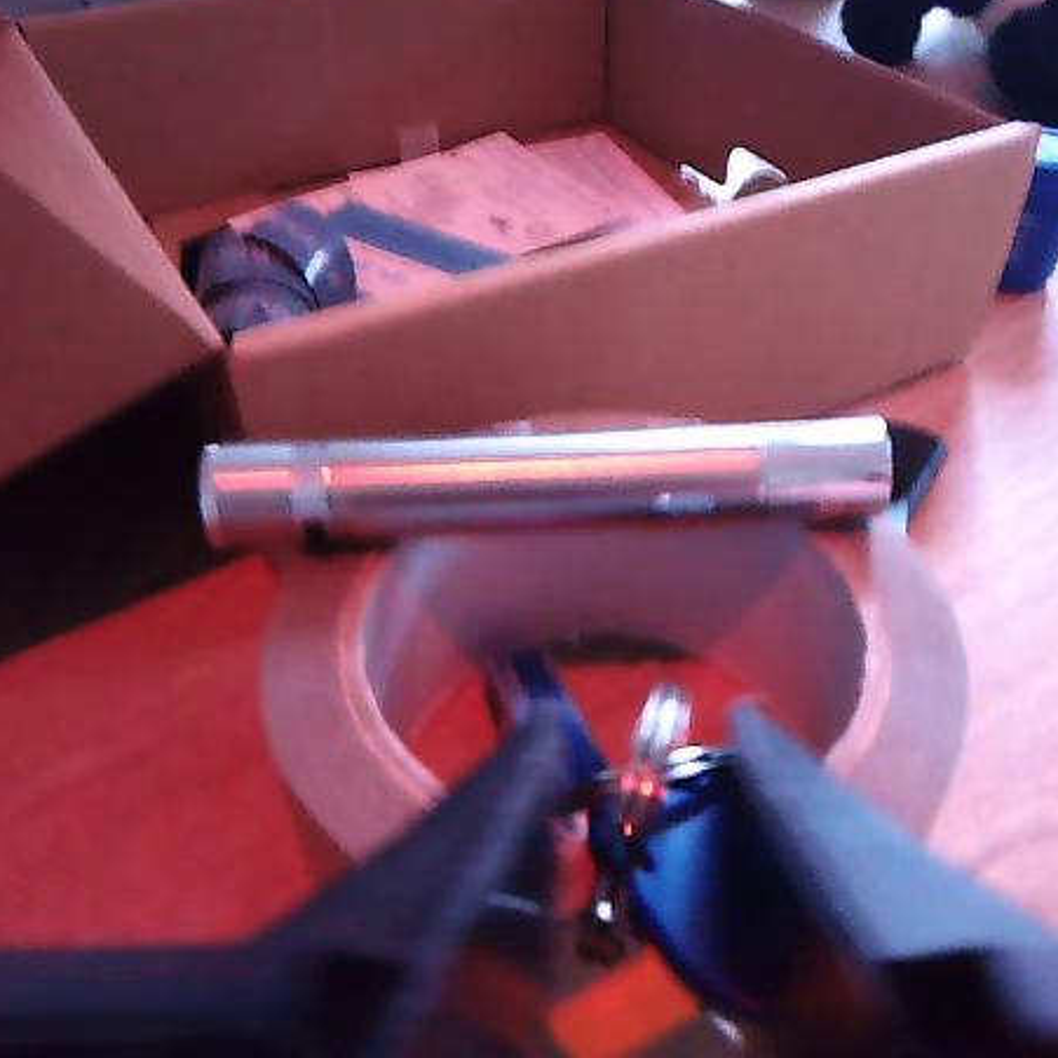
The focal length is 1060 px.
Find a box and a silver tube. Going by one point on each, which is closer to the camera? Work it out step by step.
Box: pixel (791, 301), depth ≈ 24.9 cm
Silver tube: pixel (817, 470), depth ≈ 17.0 cm
Comparison: 17.0 < 24.9
Answer: silver tube
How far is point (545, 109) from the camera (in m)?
0.407
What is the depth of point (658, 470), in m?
0.168
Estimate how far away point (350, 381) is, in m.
0.195
